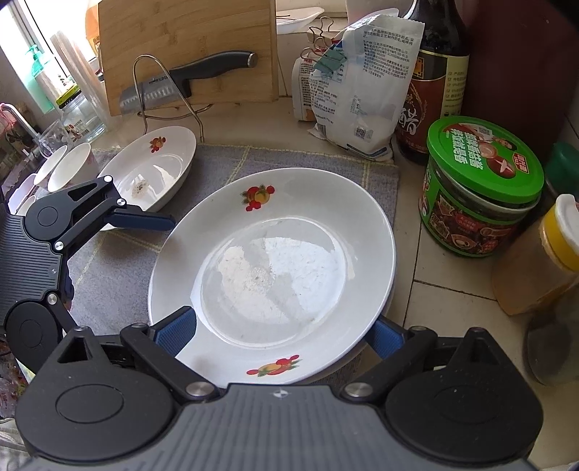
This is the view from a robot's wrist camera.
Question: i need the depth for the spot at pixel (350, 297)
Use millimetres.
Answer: That's 154mm.

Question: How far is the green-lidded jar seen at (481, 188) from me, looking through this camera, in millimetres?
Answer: Maybe 132mm.

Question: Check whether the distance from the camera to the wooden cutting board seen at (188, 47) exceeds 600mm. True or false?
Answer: false

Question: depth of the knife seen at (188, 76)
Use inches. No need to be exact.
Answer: Estimated at 11in.

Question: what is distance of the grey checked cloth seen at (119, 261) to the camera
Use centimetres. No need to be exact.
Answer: Close to 27cm.

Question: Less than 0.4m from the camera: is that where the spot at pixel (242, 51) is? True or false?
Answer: true

